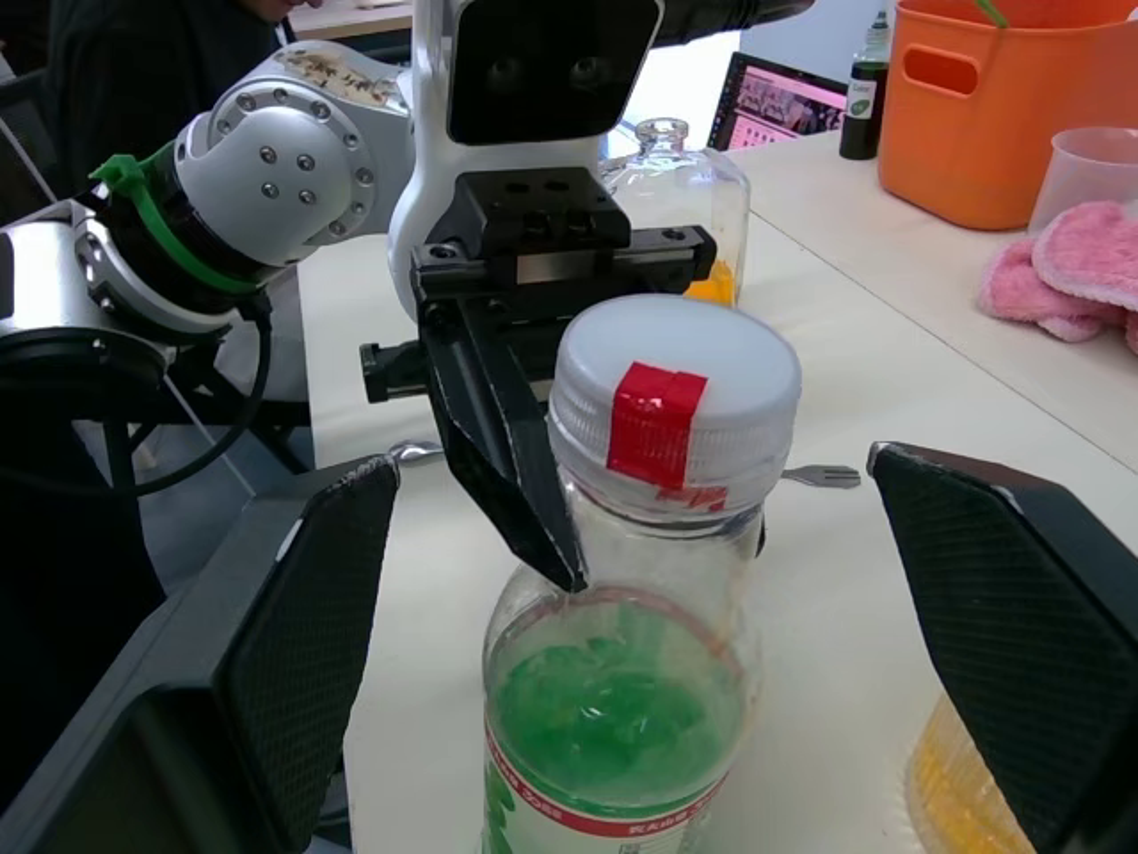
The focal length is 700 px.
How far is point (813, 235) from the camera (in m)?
0.581
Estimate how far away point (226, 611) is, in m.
0.060
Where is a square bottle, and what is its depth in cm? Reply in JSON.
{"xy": [667, 177], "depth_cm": 38.3}
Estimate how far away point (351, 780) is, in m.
0.249
